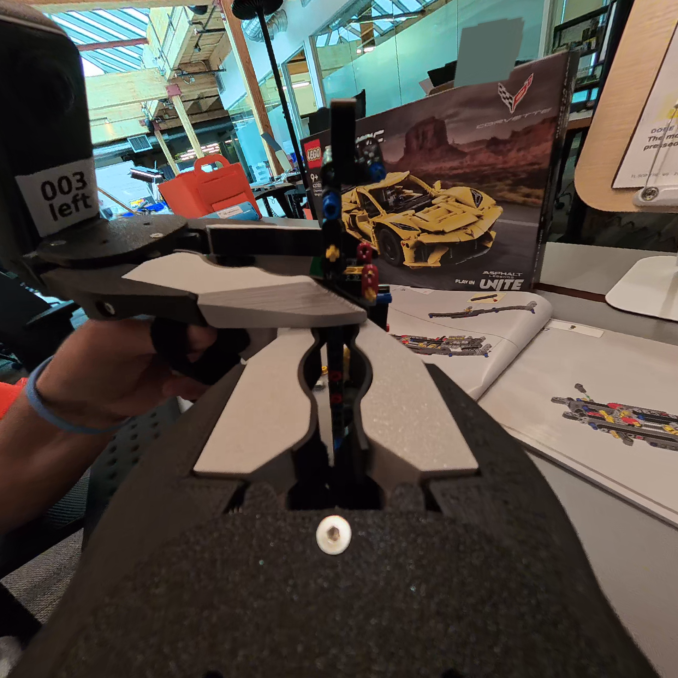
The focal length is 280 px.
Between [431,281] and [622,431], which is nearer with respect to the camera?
[622,431]

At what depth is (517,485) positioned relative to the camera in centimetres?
6.1

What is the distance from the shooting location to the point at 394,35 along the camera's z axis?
3848 mm

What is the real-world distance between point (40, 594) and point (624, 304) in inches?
68.91

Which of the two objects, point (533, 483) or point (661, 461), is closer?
point (533, 483)

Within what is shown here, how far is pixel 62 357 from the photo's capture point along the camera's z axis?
15.9 centimetres

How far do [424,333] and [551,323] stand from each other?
0.492 ft

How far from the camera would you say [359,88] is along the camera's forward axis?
4.362 metres

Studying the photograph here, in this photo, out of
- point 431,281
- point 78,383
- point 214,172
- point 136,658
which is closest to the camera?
point 136,658

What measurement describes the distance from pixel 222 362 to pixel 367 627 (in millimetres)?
128

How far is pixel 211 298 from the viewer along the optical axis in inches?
4.28

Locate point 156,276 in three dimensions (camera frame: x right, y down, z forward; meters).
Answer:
(-0.076, -0.026, 0.118)

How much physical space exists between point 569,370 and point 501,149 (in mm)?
261

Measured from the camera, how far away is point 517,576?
1.76 inches

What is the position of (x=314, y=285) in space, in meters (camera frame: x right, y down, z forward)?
(-0.010, -0.022, 0.115)

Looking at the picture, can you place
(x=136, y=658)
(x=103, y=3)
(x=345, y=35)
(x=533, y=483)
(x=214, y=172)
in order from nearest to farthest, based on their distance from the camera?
(x=136, y=658) < (x=533, y=483) < (x=214, y=172) < (x=103, y=3) < (x=345, y=35)

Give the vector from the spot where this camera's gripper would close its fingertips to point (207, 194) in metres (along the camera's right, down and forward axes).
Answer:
(-0.583, -0.623, 1.107)

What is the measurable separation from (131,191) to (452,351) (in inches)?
255.76

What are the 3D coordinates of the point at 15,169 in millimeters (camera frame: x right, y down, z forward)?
(-131, -69, 116)

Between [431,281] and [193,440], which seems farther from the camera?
[431,281]

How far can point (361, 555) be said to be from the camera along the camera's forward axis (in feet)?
0.155

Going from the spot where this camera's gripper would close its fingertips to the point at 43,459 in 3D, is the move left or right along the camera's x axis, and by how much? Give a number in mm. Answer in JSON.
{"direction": "left", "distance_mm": 233}

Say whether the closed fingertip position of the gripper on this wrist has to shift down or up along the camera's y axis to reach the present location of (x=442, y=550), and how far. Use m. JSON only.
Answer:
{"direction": "down", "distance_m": 0.051}

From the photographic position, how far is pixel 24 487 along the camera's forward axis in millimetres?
234

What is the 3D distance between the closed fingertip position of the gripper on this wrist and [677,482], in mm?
263

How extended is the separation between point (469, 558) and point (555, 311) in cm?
42.5

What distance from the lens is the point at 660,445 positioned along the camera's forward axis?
8.51 inches
